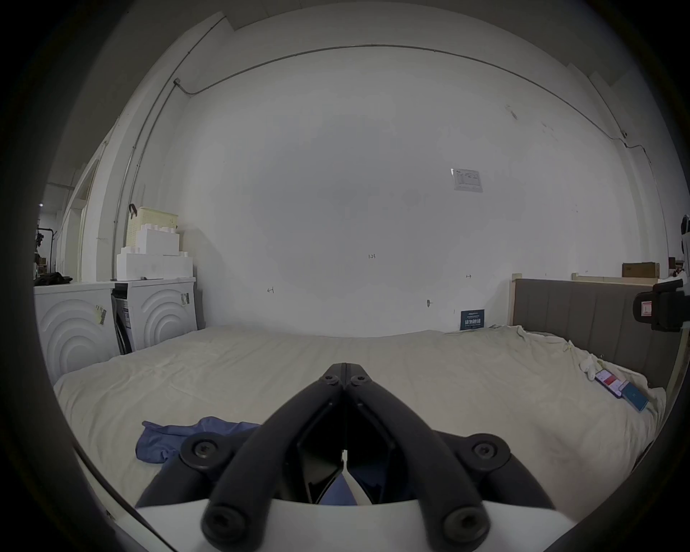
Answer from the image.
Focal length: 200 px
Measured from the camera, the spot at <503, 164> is 1054mm away.
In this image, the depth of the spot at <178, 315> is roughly 1010mm.
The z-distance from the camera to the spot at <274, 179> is 1237mm.
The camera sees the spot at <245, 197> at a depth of 1264mm.
